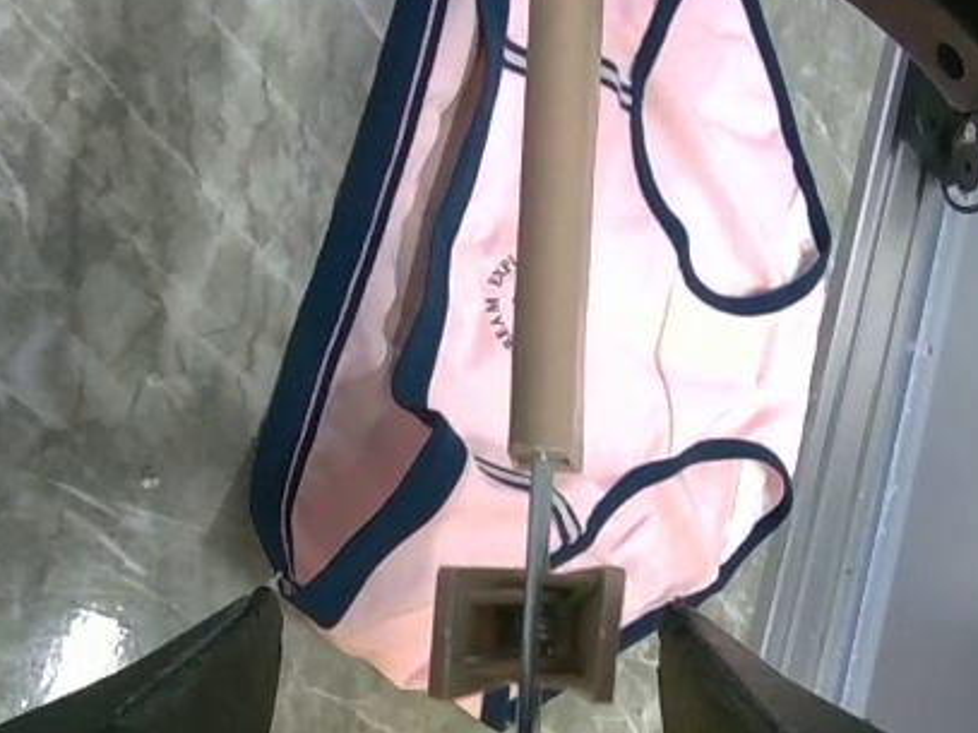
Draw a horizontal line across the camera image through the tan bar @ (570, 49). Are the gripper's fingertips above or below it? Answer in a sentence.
In the camera image, the gripper's fingertips are below the tan bar @ (570, 49).

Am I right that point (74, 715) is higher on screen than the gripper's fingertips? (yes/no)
No.

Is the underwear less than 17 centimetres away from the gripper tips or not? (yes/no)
Yes.

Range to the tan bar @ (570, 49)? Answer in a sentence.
The tan bar @ (570, 49) sits 14.2 centimetres from the camera.

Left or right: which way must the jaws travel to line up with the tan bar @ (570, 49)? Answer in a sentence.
From the hand's current position, the tan bar @ (570, 49) is to the right.

